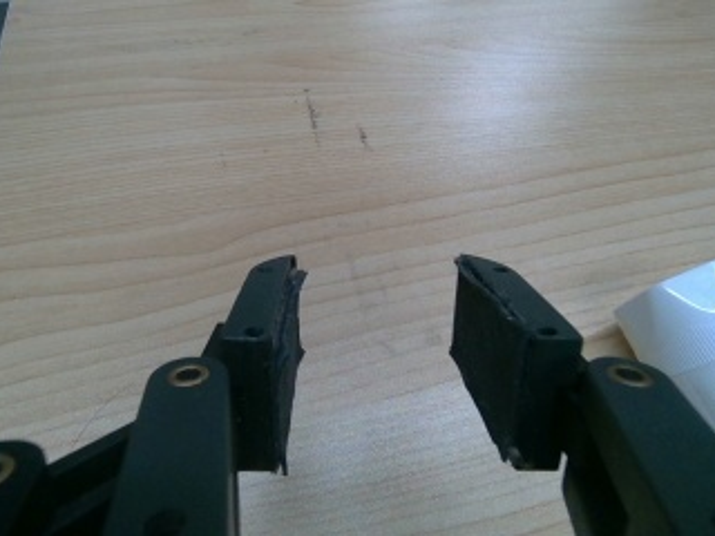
Could you check which is nearer to the camera, pixel 441,32 or pixel 18,360?
[A] pixel 18,360 [B] pixel 441,32
[A] pixel 18,360
Estimate the distance from the camera to pixel 503,90.
[A] 25 centimeters [B] 43 centimeters [C] 74 centimeters
[A] 25 centimeters
From the camera, how far is pixel 684,39?
[A] 13 centimeters [B] 3 centimeters [C] 29 centimeters [D] 6 centimeters
[C] 29 centimeters
Find the distance between pixel 490,70 and the camera.
[A] 26 centimeters [B] 17 centimeters
[A] 26 centimeters
Looking at this photo, is pixel 526,316 or pixel 588,101 farther from where the picture was taken?
[A] pixel 588,101 [B] pixel 526,316
[A] pixel 588,101
Tell me the distance between pixel 588,101 and pixel 684,39.
[A] 9 centimeters [B] 4 centimeters
[A] 9 centimeters
distance pixel 526,316 and pixel 18,360
[A] 10 centimeters [B] 16 centimeters
[B] 16 centimeters
